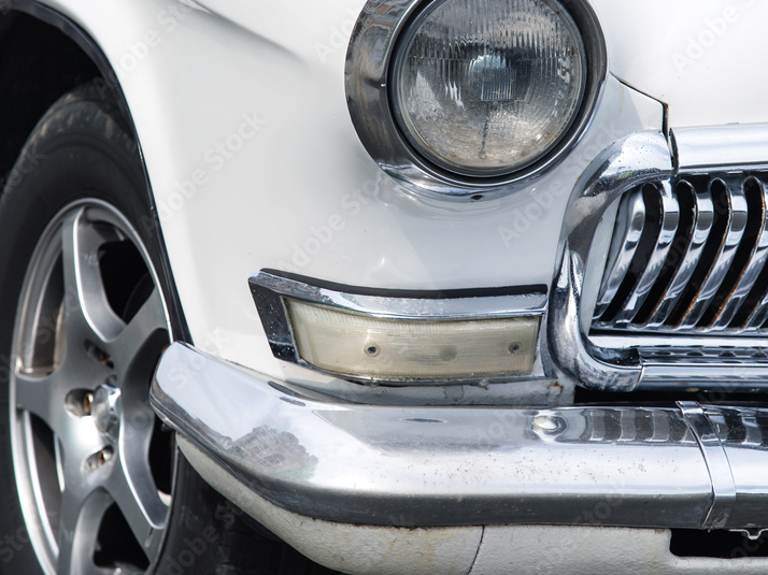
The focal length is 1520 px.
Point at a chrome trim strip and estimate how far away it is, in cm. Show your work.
Location: (384, 308)
Edge pixels: (257, 306), (545, 311)
Apparent span = √((545 - 257)² + (311 - 306)²) = 288 px
True span ≈ 25.4 cm
Depth = focal length × true span / apparent span = 1520 × 25.4 / 288 = 134.1 cm
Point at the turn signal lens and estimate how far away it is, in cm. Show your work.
Location: (413, 344)
Edge pixels: (295, 338), (534, 350)
Apparent span = √((534 - 295)² + (350 - 338)²) = 239 px
True span ≈ 21.0 cm
Depth = focal length × true span / apparent span = 1520 × 21.0 / 239 = 133.6 cm
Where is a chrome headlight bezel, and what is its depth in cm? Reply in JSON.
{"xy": [410, 6], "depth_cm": 125.0}
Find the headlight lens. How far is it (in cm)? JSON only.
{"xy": [489, 76], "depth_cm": 127.9}
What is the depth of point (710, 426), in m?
1.360
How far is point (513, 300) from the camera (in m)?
1.345
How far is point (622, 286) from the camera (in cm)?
142.2
